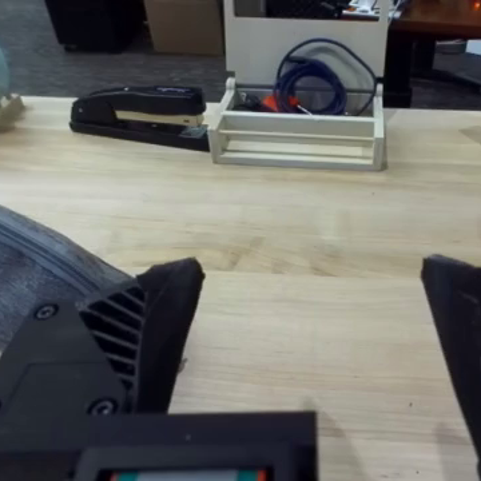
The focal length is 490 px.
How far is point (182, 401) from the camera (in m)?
0.318
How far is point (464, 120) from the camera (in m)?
0.611
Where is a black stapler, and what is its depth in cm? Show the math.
Position in the image: (140, 114)
Edge pixels: (139, 140), (145, 87)
Size in pixels = √((145 - 139)² + (140 - 87)²) = 53 px
Physical size ≈ 6.2 cm
Depth = focal length · physical size / size in pixels = 490 · 6.2 / 53 = 57.3 cm
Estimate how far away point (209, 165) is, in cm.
53.4
